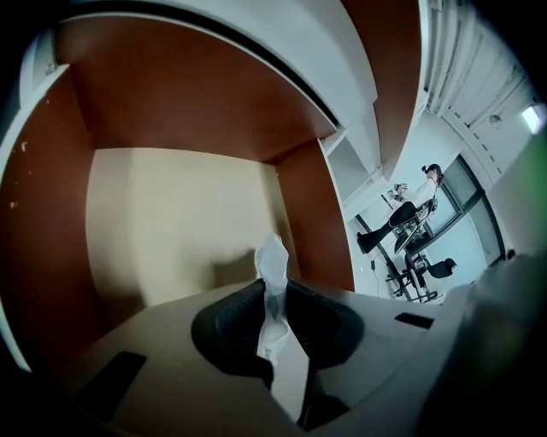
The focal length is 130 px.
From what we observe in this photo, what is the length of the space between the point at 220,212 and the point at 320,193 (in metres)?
0.143

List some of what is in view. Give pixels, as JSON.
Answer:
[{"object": "paper", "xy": [273, 259]}]

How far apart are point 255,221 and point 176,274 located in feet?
0.384

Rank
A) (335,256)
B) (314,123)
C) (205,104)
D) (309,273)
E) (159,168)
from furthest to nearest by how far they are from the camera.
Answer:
1. (309,273)
2. (335,256)
3. (314,123)
4. (159,168)
5. (205,104)

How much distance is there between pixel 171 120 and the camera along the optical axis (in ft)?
0.278

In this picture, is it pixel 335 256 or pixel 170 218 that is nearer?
pixel 170 218

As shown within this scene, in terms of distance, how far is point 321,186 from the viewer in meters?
0.182

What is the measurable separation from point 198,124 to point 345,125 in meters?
0.191

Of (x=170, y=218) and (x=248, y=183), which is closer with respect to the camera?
(x=170, y=218)

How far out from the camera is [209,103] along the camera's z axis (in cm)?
8.4

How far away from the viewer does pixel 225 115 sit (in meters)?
0.103

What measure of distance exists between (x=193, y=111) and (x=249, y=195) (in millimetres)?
125

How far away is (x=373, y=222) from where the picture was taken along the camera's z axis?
2.285 metres

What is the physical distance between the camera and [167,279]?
95mm

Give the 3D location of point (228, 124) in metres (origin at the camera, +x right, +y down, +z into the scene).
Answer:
(-0.049, -0.099, 0.116)

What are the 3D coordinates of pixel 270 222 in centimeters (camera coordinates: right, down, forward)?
(-0.6, 0.9, 20.1)

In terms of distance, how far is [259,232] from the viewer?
0.602 feet

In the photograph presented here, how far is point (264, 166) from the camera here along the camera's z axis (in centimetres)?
22.0
